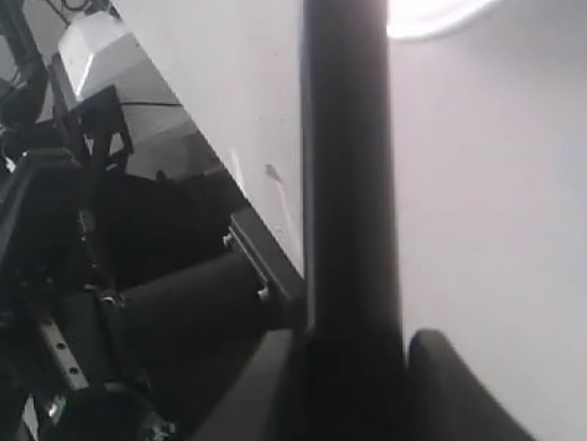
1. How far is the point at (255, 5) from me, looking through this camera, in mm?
359 millimeters
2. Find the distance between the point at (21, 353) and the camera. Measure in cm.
40.6 centimeters
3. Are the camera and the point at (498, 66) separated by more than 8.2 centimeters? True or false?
true
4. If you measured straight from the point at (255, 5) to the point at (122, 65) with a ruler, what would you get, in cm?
111.2 centimeters
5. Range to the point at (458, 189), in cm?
21.6 centimeters
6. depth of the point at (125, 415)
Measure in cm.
43.9 centimeters
